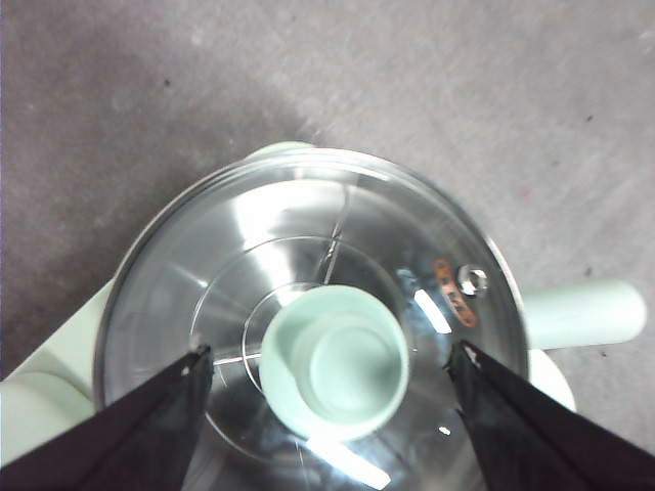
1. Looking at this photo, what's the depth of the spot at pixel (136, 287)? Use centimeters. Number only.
16.5
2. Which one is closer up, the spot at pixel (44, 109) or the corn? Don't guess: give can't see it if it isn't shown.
can't see it
